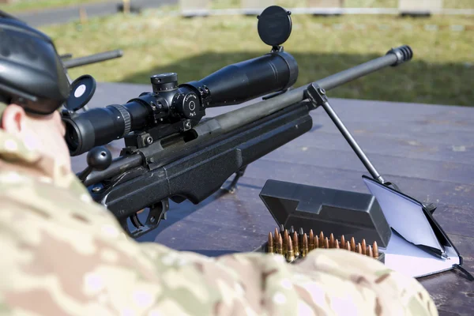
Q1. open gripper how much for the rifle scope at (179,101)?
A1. Roughly 0.08 metres

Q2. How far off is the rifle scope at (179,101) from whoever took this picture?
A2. Roughly 1.28 metres

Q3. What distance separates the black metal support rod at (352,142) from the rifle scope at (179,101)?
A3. Roughly 0.36 metres

